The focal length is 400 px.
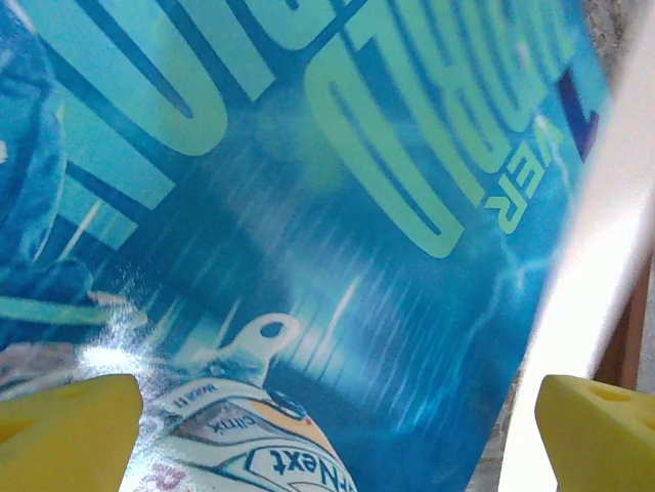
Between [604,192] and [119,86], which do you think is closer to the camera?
[119,86]

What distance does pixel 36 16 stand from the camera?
0.376 ft

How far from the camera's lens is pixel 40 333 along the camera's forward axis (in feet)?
0.37

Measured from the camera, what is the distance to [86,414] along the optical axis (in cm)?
7.5

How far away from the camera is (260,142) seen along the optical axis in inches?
5.69

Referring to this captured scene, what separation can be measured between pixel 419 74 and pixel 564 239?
0.13m

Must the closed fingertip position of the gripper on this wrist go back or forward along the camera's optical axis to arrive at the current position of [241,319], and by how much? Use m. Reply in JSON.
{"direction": "forward", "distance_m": 0.047}

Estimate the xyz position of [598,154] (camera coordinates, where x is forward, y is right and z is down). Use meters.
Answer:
(0.240, 0.160, -0.056)

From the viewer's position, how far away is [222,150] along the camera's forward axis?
0.455 ft

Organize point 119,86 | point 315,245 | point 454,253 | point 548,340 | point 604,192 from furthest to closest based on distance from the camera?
1. point 604,192
2. point 548,340
3. point 454,253
4. point 315,245
5. point 119,86

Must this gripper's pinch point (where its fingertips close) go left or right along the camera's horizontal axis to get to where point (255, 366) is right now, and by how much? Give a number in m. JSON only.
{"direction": "left", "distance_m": 0.029}

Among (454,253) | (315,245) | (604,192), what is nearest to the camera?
(315,245)

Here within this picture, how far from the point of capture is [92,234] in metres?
0.12

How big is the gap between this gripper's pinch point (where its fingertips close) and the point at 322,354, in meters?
0.06

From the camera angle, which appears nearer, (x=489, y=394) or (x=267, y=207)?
(x=267, y=207)

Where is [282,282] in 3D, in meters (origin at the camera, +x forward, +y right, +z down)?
(0.148, -0.018, 0.013)

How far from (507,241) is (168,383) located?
0.543 ft

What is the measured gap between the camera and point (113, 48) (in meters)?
0.12

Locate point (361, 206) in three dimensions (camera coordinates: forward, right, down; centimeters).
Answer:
(16.3, 1.2, -1.6)

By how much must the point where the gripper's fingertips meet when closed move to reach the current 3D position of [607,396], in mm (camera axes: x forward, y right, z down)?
(-14, 53, -5)

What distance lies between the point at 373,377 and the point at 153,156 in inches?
4.61

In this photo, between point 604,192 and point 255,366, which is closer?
point 255,366

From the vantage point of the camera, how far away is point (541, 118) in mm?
216

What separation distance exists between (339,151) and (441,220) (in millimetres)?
58

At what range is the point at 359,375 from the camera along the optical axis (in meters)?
0.16

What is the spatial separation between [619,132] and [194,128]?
25.8 centimetres
